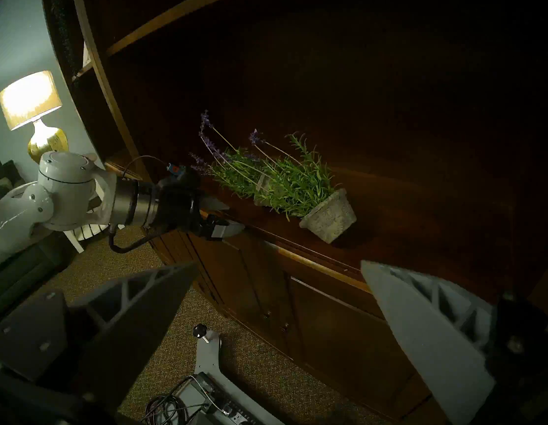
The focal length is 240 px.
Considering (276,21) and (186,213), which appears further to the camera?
(276,21)

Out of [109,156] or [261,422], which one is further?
[109,156]

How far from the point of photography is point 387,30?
36.9cm

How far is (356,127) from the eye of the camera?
20.84 inches

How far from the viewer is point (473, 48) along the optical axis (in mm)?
301

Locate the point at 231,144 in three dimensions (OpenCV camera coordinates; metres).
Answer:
(-0.156, -0.244, 0.859)

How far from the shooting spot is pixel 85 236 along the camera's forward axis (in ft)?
6.028

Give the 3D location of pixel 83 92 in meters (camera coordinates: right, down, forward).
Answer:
(-0.840, -0.519, 0.904)

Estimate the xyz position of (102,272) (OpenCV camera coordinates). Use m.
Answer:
(-1.191, 0.427, 1.568)

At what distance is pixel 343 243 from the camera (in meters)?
0.419

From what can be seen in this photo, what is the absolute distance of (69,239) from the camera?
5.627 feet

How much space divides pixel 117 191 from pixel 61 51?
0.998 metres

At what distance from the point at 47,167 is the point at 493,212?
738 millimetres

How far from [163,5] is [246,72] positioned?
31.5cm

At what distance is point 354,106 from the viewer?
50.1cm

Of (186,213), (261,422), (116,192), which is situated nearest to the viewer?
(116,192)

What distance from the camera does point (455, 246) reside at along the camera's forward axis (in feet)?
1.193

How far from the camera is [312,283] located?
445 millimetres

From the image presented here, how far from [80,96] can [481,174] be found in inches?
55.86

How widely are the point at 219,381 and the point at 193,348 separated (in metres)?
0.268

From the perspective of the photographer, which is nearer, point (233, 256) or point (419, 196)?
point (419, 196)

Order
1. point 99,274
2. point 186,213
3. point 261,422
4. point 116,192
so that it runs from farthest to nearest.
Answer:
point 99,274 > point 261,422 > point 186,213 > point 116,192

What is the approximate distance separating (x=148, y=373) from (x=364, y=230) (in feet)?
3.816
